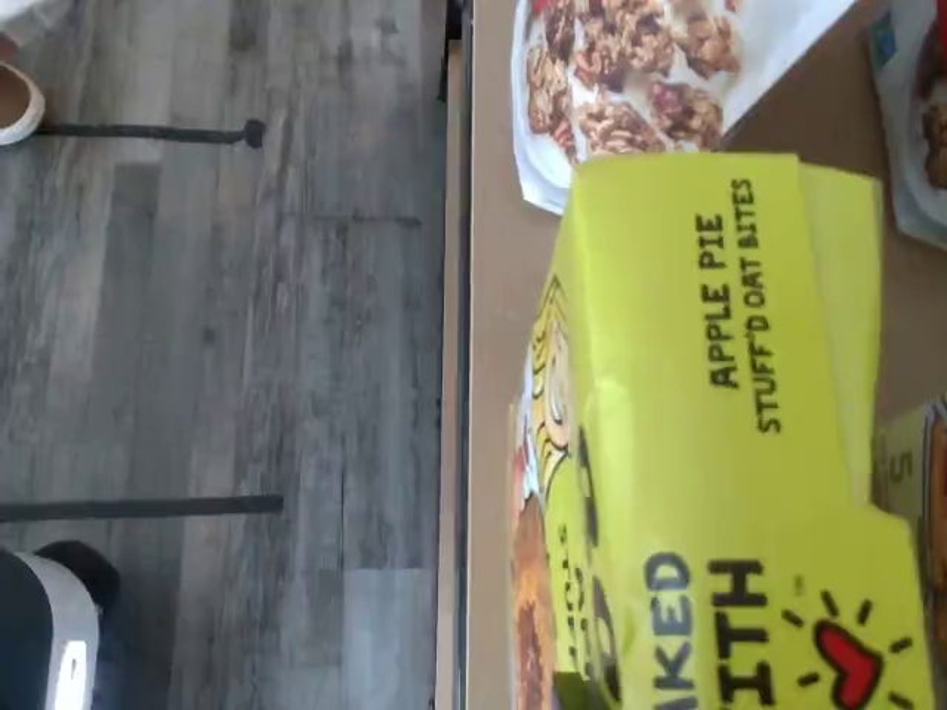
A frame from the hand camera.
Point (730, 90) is 10 cm above the table.
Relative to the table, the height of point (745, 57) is 11 cm.
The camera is 27 cm above the table.
